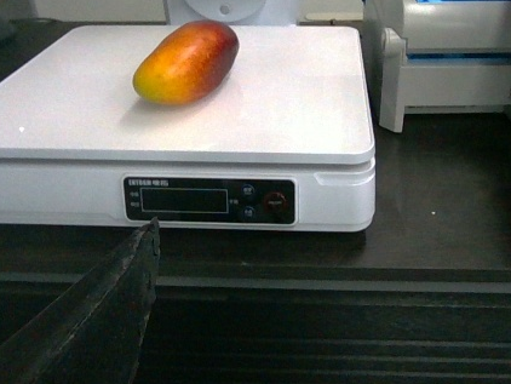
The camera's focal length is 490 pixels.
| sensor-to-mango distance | 402 mm |
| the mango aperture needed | 59 mm |
